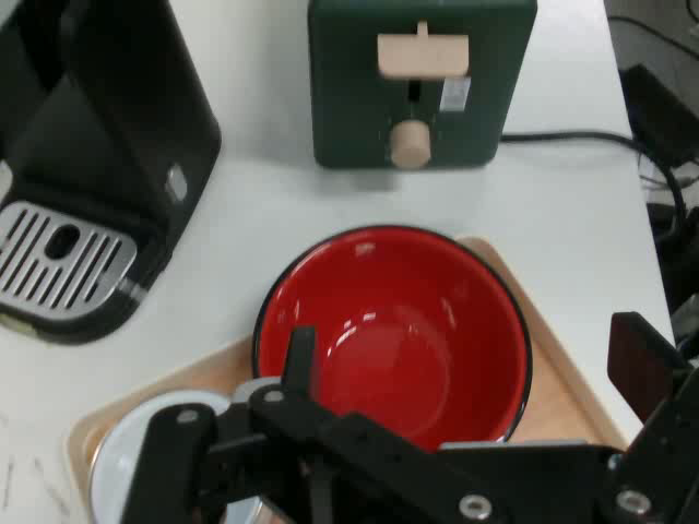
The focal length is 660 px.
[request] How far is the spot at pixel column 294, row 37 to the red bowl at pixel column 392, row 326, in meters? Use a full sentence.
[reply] The vector from the spot at pixel column 294, row 37 to the red bowl at pixel column 392, row 326 has a length of 0.274 m.
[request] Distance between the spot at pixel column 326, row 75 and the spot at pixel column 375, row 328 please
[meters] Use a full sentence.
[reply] From the spot at pixel column 326, row 75 to the spot at pixel column 375, row 328 it is 0.160 m.
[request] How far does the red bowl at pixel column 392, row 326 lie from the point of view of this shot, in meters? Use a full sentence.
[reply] From the lens, the red bowl at pixel column 392, row 326 is about 0.425 m away.
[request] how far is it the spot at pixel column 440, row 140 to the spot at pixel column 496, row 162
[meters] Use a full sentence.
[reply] In the real scene, the spot at pixel column 440, row 140 and the spot at pixel column 496, row 162 are separated by 0.063 m, point to point.
